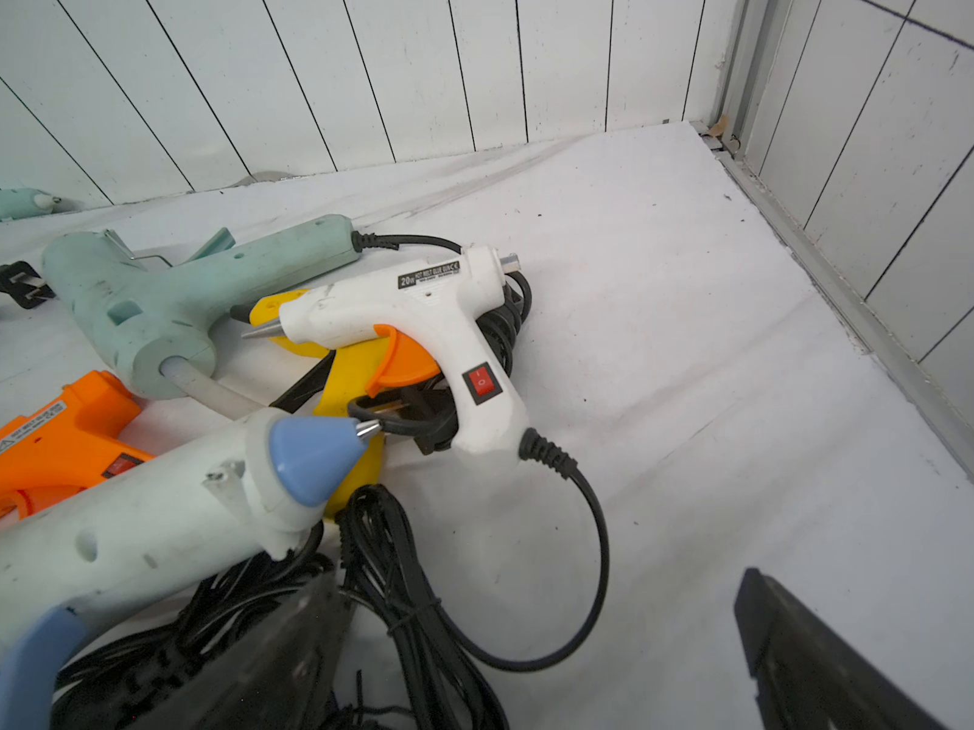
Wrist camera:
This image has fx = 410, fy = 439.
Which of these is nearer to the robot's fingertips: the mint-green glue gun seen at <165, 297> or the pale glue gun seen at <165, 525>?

The pale glue gun.

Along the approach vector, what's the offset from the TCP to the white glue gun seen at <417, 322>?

Approximately 102 mm.

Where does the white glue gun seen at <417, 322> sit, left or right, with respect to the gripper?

Left.

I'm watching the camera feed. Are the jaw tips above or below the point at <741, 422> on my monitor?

Below.

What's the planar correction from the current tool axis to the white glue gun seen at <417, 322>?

Left 57 mm and up 25 mm.

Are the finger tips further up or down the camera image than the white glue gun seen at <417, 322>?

Down.

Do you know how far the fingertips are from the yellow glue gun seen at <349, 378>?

Approximately 139 mm.

